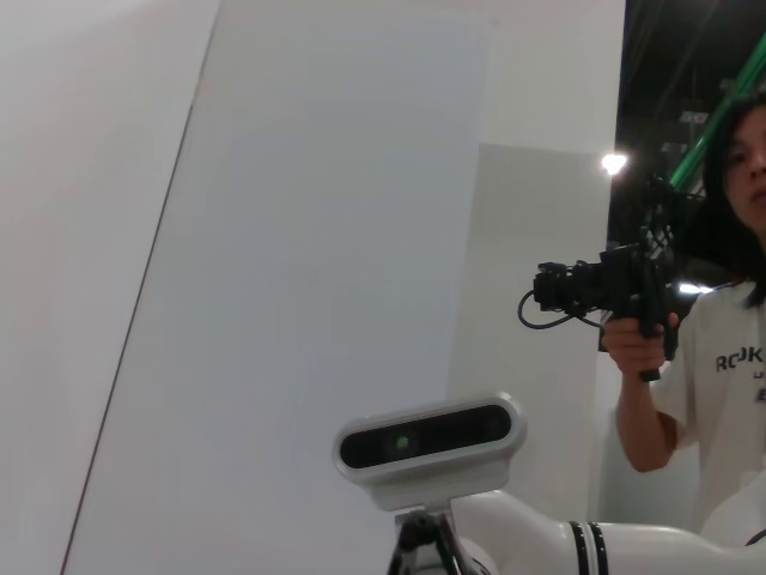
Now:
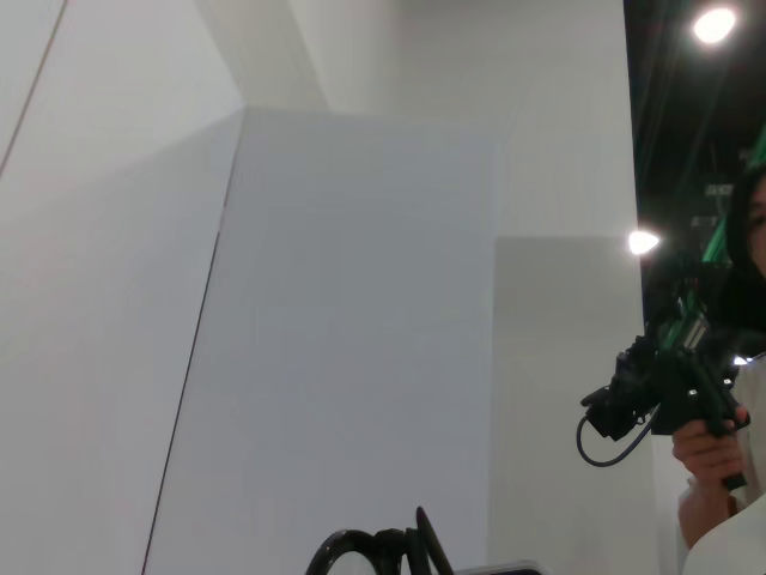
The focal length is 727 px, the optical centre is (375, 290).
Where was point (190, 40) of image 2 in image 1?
out of view
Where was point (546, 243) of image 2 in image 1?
[521, 155]
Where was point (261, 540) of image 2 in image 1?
[218, 425]
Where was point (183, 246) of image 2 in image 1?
[154, 118]
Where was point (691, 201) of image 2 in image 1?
[665, 126]
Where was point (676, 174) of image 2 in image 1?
[655, 96]
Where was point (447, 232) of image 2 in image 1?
[431, 134]
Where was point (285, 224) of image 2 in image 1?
[263, 106]
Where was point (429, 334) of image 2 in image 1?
[402, 238]
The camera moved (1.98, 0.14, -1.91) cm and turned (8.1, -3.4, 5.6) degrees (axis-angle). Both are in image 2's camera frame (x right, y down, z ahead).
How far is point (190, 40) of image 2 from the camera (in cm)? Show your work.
Same point in image 1: out of view, so can't triangulate
Depth by eye ≈ 95.8 cm
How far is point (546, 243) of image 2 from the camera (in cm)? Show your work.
Same point in image 1: (521, 155)
Lens distortion: small
With the camera's turn undone = (521, 155) rotated by (-8.1, 3.4, -5.6) degrees = (555, 243)
Disparity in x = 555 − 546 = 9 px, too small to triangulate
Depth by eye ≈ 213.1 cm
